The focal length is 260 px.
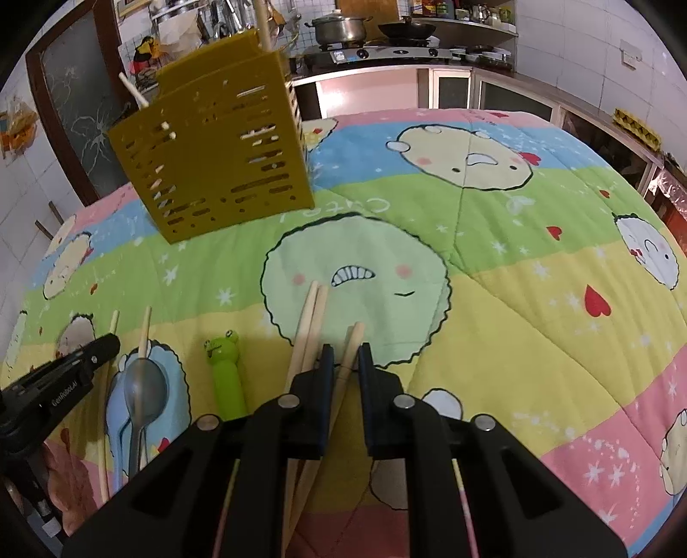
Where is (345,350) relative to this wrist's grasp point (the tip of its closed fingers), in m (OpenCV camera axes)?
(-0.001, -0.002, 0.001)

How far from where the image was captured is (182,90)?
0.12 m

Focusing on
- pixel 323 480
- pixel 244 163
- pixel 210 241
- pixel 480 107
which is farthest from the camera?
pixel 480 107

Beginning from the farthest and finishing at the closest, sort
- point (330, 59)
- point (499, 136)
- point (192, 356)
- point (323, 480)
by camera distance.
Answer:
point (330, 59)
point (499, 136)
point (192, 356)
point (323, 480)

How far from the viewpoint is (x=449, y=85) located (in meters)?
1.02

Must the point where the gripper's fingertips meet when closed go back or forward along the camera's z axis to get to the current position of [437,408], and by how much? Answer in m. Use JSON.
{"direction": "back", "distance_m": 0.022}

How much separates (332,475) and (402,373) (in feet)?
0.20

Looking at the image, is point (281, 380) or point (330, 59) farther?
point (330, 59)

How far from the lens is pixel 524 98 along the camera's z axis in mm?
819

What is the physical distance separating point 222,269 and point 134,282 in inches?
4.25

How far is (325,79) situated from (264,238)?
1009mm

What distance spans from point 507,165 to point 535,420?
0.756 feet

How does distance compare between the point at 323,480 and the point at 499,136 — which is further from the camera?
the point at 499,136

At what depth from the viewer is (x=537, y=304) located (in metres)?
0.13

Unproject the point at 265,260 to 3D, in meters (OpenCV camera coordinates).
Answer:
(-0.055, -0.015, 0.176)

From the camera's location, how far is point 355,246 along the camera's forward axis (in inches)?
6.79

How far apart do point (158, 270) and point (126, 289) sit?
0.04 metres

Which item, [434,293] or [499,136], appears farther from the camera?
[499,136]

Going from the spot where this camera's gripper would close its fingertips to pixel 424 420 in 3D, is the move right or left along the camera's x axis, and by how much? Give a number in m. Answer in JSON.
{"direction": "right", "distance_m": 0.022}

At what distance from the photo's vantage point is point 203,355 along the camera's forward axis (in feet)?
0.45

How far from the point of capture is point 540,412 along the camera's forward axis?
0.09 metres

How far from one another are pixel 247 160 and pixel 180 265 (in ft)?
0.34

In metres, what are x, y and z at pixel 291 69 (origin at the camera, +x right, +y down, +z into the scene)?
(-0.275, -1.093, 1.016)

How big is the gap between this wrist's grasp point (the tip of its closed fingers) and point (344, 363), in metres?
0.005

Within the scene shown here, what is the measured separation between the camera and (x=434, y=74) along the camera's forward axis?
0.94 metres

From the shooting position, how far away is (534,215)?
0.17 m

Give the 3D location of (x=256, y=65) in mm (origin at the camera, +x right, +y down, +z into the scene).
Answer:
(-56, -139, 120)
